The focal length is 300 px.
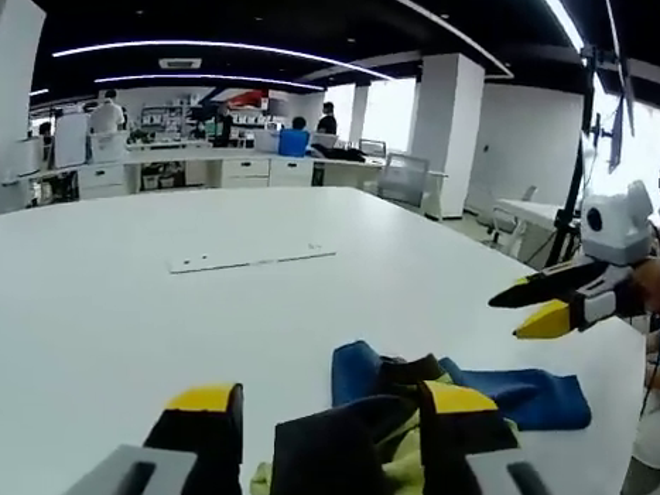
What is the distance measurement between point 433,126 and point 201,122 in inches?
172.69

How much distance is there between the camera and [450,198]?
4381mm

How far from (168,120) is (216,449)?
6.716 meters

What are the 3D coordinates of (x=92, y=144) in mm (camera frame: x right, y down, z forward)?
(-1708, -765, 1553)

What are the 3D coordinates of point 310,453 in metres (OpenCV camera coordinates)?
(-0.010, 0.105, 0.127)

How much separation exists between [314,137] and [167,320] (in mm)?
3784

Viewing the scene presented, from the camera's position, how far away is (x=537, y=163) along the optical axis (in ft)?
12.487

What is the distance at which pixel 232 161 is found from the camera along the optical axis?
2192 millimetres

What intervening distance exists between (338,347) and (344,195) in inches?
31.76

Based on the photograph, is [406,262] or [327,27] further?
[327,27]

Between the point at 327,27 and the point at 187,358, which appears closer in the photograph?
the point at 187,358

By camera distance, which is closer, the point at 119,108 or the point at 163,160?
the point at 163,160

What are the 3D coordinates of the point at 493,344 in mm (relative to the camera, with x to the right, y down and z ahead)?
(210, 122, 326)

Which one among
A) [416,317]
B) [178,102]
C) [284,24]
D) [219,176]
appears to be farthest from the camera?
[178,102]

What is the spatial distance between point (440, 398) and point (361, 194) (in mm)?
1091

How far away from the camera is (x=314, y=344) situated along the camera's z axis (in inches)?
11.91

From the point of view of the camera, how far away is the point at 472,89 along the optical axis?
3.861 metres

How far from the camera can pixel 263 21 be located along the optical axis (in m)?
3.401

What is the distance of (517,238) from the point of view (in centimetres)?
210.5

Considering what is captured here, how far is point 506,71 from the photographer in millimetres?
3698

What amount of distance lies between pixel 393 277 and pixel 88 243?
1.910 feet

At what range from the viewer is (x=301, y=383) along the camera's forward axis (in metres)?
0.247

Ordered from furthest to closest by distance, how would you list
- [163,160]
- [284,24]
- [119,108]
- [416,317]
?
[284,24], [119,108], [163,160], [416,317]
